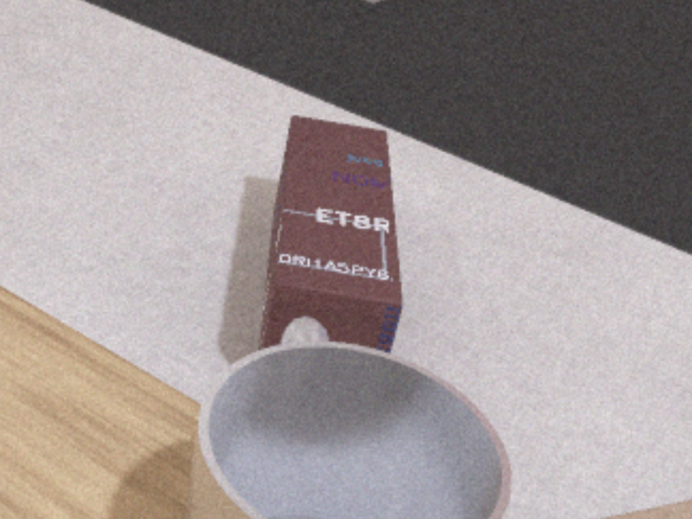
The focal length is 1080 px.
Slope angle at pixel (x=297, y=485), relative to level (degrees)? about 85°
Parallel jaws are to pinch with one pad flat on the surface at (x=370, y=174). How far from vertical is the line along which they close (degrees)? about 0°
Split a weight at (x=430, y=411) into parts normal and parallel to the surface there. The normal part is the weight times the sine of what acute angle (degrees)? about 1°
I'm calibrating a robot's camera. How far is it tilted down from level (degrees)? about 31°
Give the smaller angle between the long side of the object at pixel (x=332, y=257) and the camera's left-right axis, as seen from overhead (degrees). about 90°
